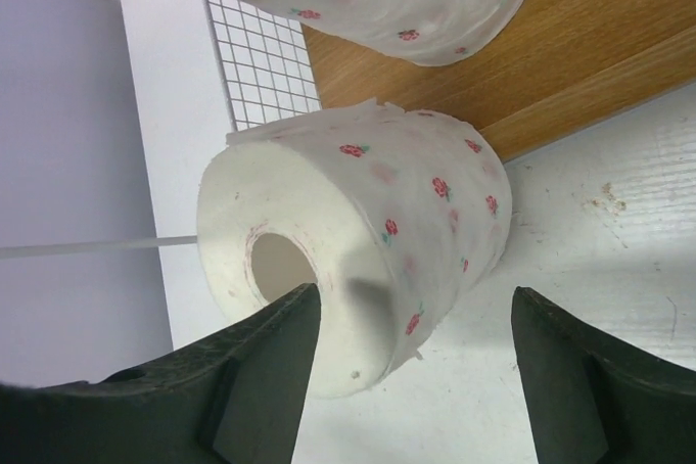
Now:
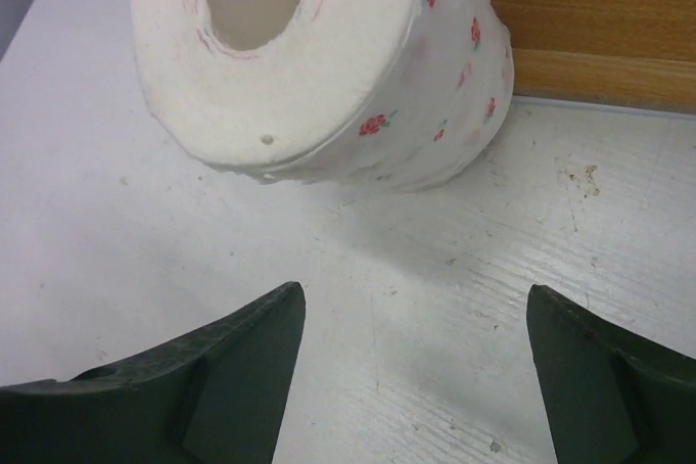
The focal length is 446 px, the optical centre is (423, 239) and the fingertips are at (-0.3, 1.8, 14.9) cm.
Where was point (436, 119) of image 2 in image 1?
[455, 265]
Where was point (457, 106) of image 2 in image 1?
[464, 241]
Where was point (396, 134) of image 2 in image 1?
[433, 307]
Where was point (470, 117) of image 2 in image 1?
[480, 230]
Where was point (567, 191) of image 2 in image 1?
[599, 217]
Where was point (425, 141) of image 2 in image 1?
[459, 280]
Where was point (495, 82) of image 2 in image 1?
[482, 184]
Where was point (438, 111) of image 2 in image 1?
[453, 261]
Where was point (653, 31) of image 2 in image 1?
[583, 47]
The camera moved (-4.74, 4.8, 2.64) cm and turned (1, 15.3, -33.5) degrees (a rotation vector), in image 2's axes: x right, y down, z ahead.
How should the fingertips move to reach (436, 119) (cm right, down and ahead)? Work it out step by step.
Same point in image 1: (455, 265)
Lens distortion: small
Corrected for the turn = (455, 265) rotated by (-1, -15.3, 33.5) degrees = (319, 252)
Disparity in y = 252 − 119 = 133 px
Pixels from centre = 252 − 239 = 13 px
Depth = (focal length × move down − pixels from centre × move ahead) / disparity = (446 × 4.8 − 13 × 2.64) / 133 = (2140.8 − 34.32) / 133 = 2106.48 / 133 = 15.8 cm
Right of the camera = (x − centre x) × depth / focal length = (436 − 423) × 15.8 / 446 = 0.5 cm
Down from the camera = (y − centre y) × depth / focal length = (119 − 239) × 15.8 / 446 = -4.3 cm
Offset = (right, down, depth) − fingertips = (0.5, -4.3, 15.8) − (-0.3, 1.8, 14.9) = (0.8, -6.1, 0.9) cm
Between the fingers? no
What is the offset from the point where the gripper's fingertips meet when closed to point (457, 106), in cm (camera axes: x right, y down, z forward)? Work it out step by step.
Same point in image 1: (464, 241)
Lens distortion: small
Corrected for the turn = (464, 241) rotated by (-1, -15.3, 33.5) degrees = (340, 237)
Disparity in y = 237 − 106 = 131 px
Pixels from centre = 237 − 239 = -2 px
Depth = (focal length × move down − pixels from centre × move ahead) / disparity = (446 × 4.8 − (-2) × 2.64) / 131 = (2140.8 − (-5.28)) / 131 = 2146.08 / 131 = 16.4 cm
Right of the camera = (x − centre x) × depth / focal length = (457 − 423) × 16.4 / 446 = 1.3 cm
Down from the camera = (y − centre y) × depth / focal length = (106 − 239) × 16.4 / 446 = -4.9 cm
Offset = (right, down, depth) − fingertips = (1.3, -4.9, 16.4) − (-0.3, 1.8, 14.9) = (1.6, -6.7, 1.5) cm
Between the fingers? no
